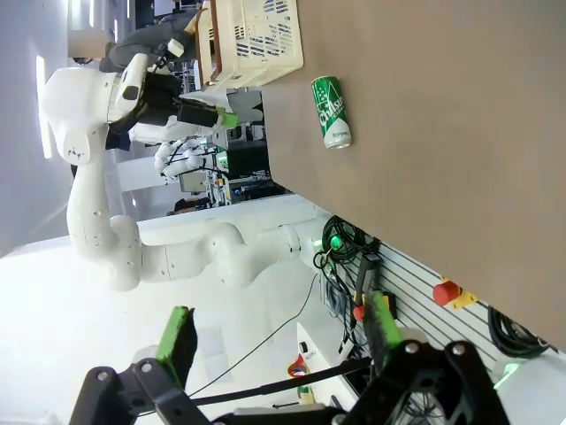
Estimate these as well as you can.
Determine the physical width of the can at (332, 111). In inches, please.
The can at (332, 111): about 2.0 in.
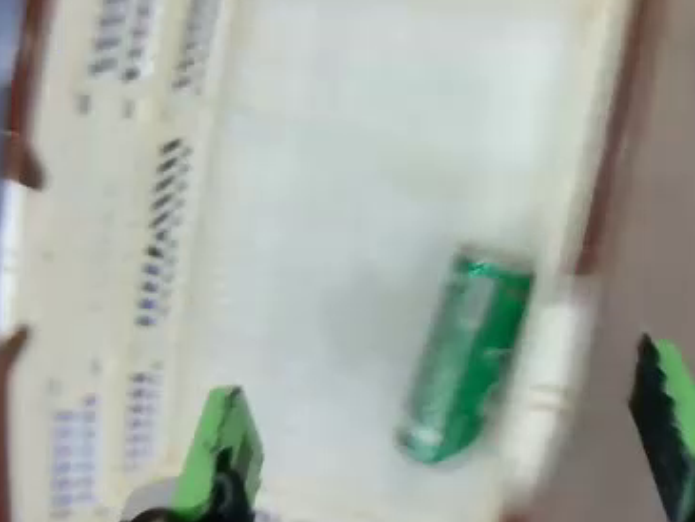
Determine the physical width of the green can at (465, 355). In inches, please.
The green can at (465, 355): about 2.2 in.
